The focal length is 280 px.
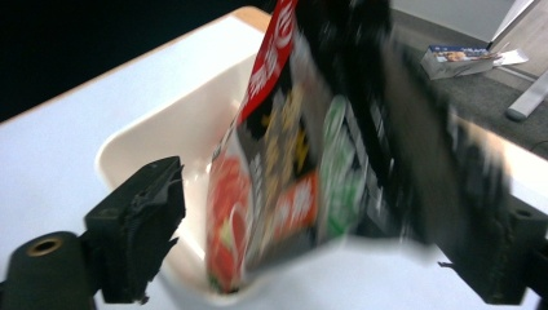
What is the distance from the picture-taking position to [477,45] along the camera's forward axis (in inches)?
51.37

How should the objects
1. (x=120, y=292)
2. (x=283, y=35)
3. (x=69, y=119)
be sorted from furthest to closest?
(x=69, y=119) → (x=283, y=35) → (x=120, y=292)

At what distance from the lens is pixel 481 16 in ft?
4.146

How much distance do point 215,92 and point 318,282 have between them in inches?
7.19

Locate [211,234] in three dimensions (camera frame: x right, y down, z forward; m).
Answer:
(-0.044, 0.057, 0.201)

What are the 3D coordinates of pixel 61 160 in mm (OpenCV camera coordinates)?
(-240, 7, 315)

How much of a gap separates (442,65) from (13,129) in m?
1.408

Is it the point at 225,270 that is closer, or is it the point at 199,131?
the point at 225,270

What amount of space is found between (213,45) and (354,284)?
380 mm

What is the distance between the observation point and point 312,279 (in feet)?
0.747

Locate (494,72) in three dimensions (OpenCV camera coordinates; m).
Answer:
(1.006, -0.373, 1.270)

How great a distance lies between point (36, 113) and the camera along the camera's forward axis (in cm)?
36.6

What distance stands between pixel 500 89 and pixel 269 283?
1448 mm

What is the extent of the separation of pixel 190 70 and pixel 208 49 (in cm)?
5.3

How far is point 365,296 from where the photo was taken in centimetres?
21.9

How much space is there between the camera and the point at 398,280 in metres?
0.224

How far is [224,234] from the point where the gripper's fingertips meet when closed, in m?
0.093

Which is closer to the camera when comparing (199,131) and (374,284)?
(374,284)

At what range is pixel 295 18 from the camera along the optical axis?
0.331 feet

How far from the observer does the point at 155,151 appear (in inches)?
9.38

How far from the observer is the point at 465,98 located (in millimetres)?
1193

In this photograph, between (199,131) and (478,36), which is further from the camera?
(478,36)

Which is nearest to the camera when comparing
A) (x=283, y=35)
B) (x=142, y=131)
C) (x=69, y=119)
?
(x=283, y=35)

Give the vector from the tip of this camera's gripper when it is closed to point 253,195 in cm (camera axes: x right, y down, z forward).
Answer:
(-1.9, 1.5, 3.6)

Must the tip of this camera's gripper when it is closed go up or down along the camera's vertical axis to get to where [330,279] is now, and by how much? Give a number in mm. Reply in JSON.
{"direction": "down", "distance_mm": 95}

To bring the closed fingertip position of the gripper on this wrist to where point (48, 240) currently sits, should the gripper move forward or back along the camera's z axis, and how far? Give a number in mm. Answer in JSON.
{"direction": "back", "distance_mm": 52}

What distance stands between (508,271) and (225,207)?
0.489ft
